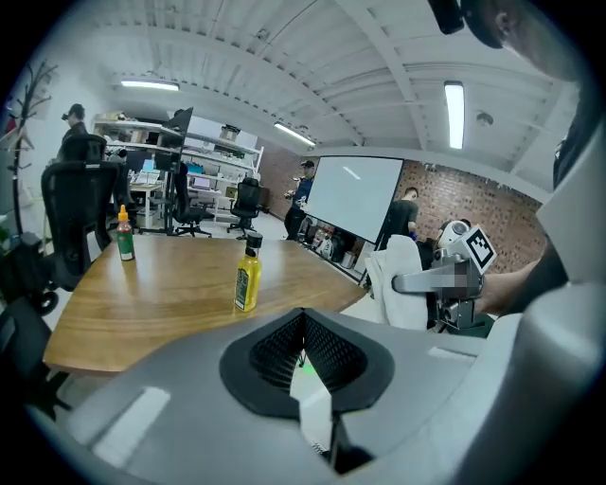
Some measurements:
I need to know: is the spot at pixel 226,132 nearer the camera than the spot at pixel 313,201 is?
Nope.
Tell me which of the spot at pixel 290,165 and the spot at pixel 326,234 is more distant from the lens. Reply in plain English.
Farther: the spot at pixel 290,165
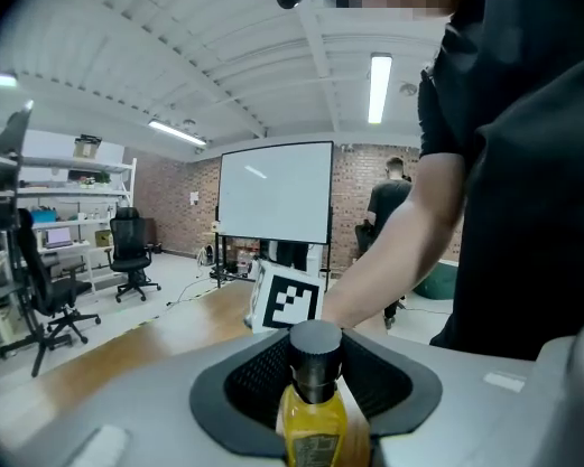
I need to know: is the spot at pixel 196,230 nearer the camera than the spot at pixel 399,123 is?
Nope.
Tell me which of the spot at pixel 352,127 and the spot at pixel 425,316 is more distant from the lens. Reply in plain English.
Farther: the spot at pixel 352,127
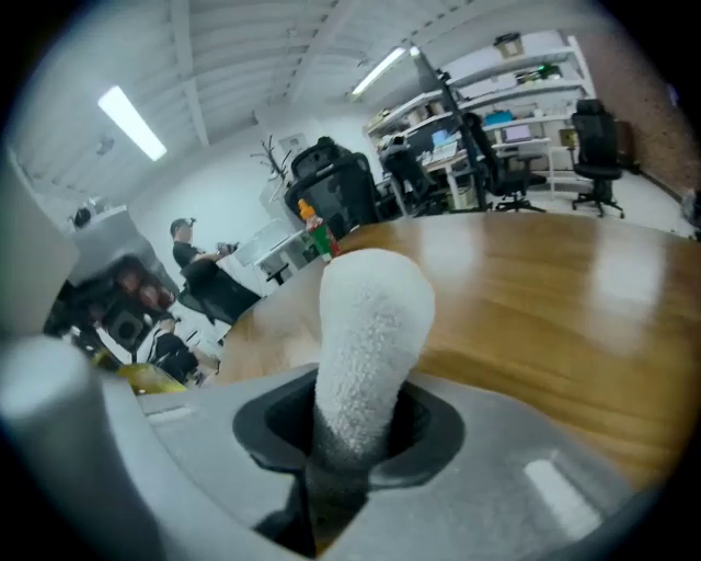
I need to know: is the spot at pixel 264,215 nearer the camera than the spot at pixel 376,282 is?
Nope.
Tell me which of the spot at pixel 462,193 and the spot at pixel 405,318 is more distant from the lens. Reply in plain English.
Farther: the spot at pixel 462,193
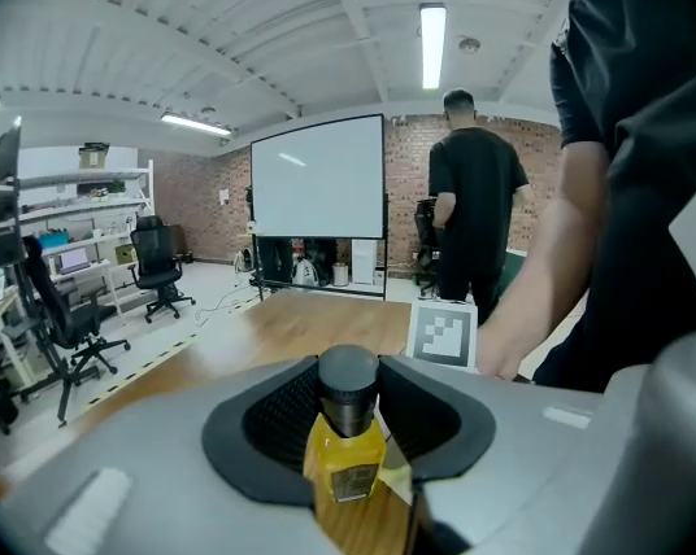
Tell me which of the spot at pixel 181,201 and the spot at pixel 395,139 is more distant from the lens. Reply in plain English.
Farther: the spot at pixel 181,201
